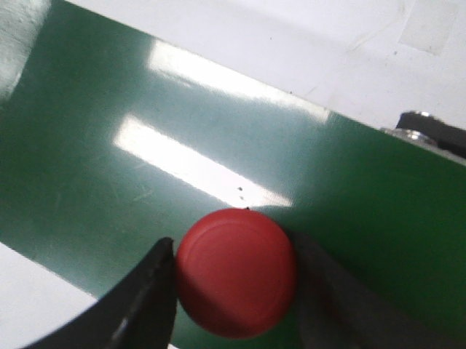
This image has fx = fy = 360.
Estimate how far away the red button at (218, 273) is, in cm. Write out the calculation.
Real span ≈ 3.3 cm
Endpoints: (177, 273), (295, 273)
Apparent span = 295 − 177 = 118 px
Depth = focal length × real span / apparent span = 360 × 3.3 / 118 = 10.1 cm
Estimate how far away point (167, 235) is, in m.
0.195
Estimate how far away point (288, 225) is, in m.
0.187
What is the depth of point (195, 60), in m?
0.205
